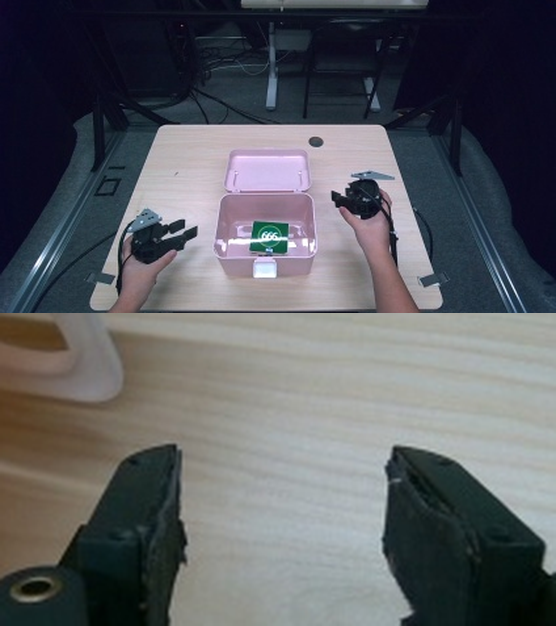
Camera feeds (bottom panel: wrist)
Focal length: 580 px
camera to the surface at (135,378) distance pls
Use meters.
0.240 m

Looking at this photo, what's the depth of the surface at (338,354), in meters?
0.235 m

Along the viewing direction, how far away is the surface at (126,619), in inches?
3.0 in

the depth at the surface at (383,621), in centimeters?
18.2 cm

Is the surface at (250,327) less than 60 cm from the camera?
yes

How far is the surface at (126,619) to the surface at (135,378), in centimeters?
18.0 cm

